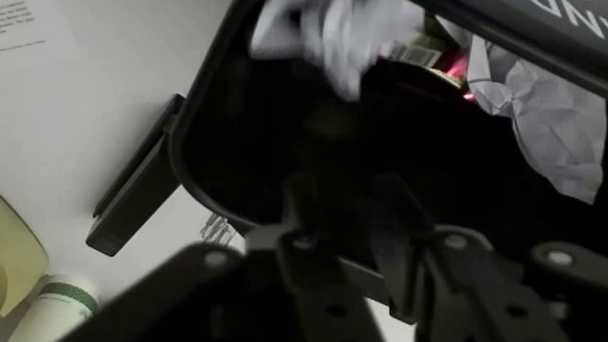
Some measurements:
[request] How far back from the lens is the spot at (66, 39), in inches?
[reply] Maybe 15.9 inches.
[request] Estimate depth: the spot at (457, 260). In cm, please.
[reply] Roughly 12.6 centimeters.
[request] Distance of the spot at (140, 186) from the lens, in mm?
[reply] About 479 millimeters.
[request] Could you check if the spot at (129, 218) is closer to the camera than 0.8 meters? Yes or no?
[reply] Yes.
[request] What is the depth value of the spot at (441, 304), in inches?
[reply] 4.7 inches or so.
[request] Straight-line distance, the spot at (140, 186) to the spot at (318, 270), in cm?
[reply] My estimate is 38.3 centimeters.
